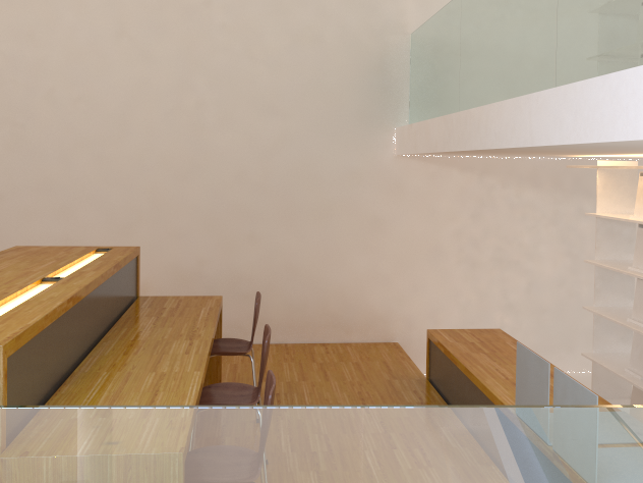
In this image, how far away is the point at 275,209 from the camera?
734cm

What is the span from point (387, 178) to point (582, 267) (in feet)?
6.06

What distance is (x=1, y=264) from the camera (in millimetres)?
4799

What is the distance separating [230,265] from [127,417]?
15.6 feet

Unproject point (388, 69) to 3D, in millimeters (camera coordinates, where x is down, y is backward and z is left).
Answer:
(-1403, -7308, -545)

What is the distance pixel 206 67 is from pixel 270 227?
1.37 metres

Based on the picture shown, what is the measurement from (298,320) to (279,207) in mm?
936

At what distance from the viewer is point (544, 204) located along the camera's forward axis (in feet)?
24.6

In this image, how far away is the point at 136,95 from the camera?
7187 millimetres

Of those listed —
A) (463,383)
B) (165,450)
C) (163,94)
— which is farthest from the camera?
(163,94)

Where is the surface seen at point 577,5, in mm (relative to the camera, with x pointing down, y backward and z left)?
(-926, -3450, -1005)

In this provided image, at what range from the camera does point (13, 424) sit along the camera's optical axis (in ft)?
8.61

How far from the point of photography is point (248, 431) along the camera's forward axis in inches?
103

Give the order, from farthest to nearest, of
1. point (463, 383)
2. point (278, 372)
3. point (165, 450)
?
point (278, 372), point (463, 383), point (165, 450)

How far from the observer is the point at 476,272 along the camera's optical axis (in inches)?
295

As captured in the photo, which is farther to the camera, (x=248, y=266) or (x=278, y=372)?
(x=248, y=266)

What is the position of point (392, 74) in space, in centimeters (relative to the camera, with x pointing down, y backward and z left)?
(-136, -731, -58)

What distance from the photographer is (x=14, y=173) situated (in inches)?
282

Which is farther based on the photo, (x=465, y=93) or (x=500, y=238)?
(x=500, y=238)

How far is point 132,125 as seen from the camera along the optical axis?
23.6 ft

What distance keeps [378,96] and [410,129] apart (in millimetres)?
796

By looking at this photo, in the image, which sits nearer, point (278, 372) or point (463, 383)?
point (463, 383)

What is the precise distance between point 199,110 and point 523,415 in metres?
5.11
